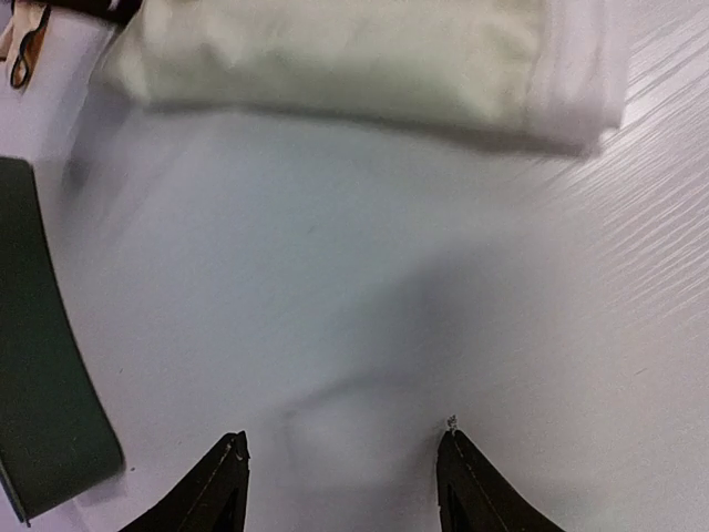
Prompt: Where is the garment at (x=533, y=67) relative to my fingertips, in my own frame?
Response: Right: 4.7 cm / up: 9.7 cm / forward: 2.8 cm

